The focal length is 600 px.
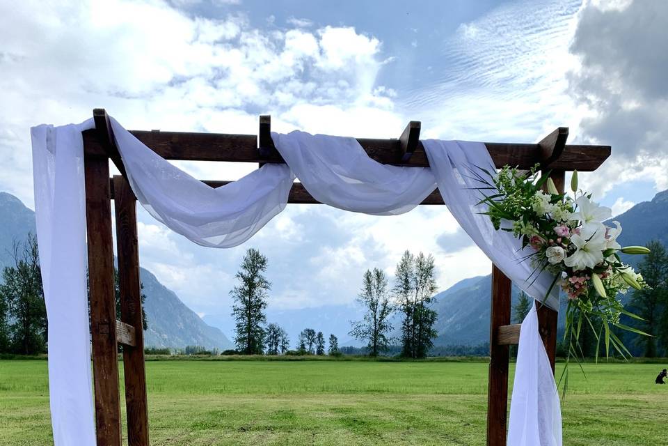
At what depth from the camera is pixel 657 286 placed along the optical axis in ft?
95.1

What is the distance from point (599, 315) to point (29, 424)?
781 cm

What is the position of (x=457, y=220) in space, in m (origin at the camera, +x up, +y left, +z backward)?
(0.02, -0.90, -4.39)

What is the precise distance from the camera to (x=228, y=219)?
168 inches

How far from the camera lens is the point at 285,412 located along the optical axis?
397 inches

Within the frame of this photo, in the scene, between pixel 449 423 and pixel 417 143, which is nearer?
pixel 417 143

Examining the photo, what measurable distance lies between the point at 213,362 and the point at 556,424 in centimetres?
1893

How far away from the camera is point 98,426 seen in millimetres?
3965

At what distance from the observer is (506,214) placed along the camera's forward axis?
4039 mm

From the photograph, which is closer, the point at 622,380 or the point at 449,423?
the point at 449,423

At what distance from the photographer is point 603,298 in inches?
154

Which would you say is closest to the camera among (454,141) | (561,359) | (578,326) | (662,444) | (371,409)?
(578,326)

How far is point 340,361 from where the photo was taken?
22.9 metres

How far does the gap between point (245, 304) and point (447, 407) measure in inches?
639

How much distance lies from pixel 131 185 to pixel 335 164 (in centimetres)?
144

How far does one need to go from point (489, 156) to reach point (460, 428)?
17.6 ft

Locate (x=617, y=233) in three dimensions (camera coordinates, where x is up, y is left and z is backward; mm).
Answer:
(-70, -1828, -3881)

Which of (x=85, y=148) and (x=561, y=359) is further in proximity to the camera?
(x=561, y=359)

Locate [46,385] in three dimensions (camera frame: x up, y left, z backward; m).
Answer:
(-3.88, 6.87, -14.37)

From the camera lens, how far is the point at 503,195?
418 centimetres

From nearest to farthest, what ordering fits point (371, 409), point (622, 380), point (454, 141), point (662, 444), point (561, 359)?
1. point (454, 141)
2. point (662, 444)
3. point (371, 409)
4. point (622, 380)
5. point (561, 359)

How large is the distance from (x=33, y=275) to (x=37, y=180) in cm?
2274

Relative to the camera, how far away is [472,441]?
7617 mm
